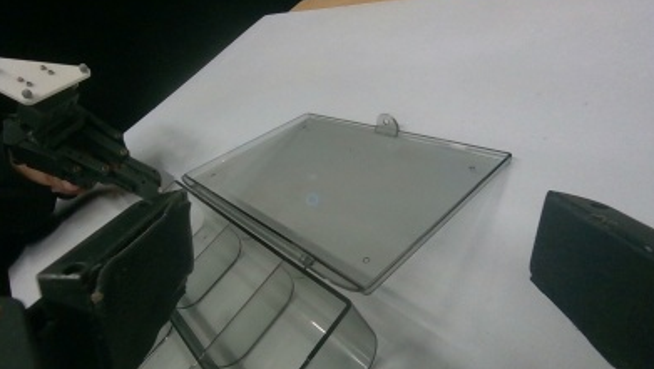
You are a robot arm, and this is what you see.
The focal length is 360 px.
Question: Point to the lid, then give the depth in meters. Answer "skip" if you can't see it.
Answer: (347, 192), 0.244 metres

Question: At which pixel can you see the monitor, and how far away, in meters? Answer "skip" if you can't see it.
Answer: skip

